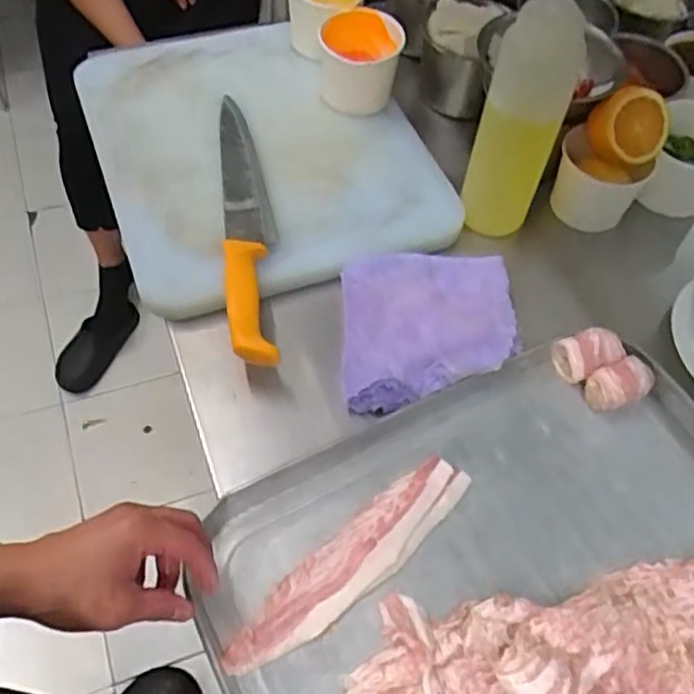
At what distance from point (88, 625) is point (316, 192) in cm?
46.0

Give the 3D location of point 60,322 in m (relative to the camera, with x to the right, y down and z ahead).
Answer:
(-0.640, -0.055, 1.569)

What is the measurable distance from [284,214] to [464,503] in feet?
1.080

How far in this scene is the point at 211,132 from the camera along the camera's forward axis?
0.874m

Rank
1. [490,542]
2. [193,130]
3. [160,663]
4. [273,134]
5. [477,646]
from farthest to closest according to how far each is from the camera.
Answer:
[160,663] → [193,130] → [273,134] → [490,542] → [477,646]

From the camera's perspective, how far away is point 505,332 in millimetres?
634

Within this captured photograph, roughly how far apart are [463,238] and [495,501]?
297 millimetres

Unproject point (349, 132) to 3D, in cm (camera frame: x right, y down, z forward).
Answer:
(0.3, -23.6, 77.3)

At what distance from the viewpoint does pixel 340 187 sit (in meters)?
0.730

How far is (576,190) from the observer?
2.359ft

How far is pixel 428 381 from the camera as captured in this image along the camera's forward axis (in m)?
0.614

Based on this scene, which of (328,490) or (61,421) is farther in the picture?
(61,421)

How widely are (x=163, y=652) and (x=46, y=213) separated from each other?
1101mm

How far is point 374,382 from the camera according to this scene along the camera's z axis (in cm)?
60.0

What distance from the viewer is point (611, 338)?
62.8 centimetres

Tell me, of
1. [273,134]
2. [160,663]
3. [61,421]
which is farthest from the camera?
[61,421]

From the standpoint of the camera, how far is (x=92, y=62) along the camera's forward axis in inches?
32.27

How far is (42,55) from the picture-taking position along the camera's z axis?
1678mm

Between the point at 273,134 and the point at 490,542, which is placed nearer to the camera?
the point at 490,542

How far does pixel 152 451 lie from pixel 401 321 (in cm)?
102.9

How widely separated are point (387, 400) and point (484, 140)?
0.884 feet

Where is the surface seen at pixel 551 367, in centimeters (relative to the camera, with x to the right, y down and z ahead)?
(19.2, 2.0, 65.8)

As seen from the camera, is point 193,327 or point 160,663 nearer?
point 193,327
